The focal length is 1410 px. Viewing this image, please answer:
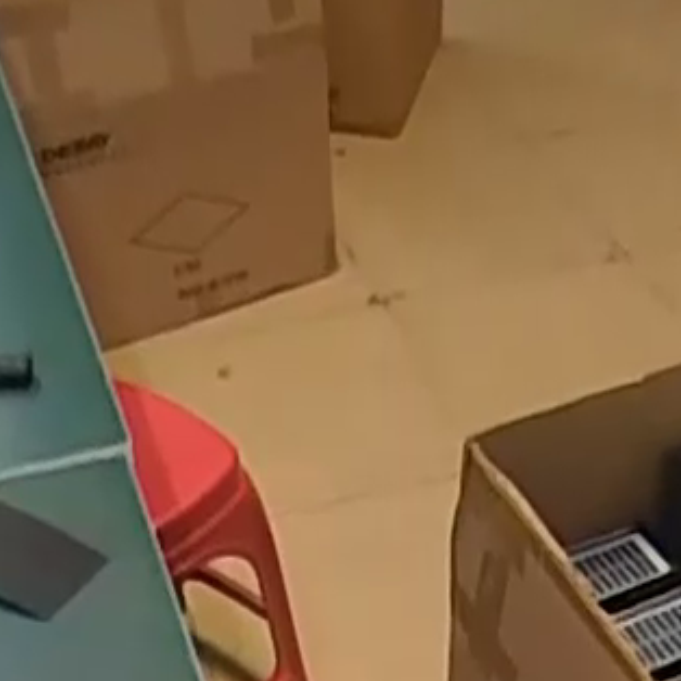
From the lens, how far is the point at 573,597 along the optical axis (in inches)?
40.67

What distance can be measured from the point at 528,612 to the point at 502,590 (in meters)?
0.039

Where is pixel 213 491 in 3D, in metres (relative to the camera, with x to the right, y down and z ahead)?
(-0.130, 0.158, 1.478)

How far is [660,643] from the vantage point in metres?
1.247

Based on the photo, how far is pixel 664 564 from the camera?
1.304 metres

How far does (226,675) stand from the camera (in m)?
1.863

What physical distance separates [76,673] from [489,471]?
40.5cm

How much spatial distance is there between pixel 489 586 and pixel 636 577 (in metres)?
0.188

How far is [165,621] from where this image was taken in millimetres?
947

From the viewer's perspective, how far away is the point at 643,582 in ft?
4.302

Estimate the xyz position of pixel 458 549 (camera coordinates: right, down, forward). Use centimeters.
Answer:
(10.7, 19.1, 126.8)

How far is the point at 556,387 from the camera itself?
2690 mm

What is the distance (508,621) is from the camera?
1.208m

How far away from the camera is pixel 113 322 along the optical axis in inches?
96.27

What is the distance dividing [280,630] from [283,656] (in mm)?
33

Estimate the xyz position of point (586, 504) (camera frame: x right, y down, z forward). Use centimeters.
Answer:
(23.5, 15.7, 132.6)
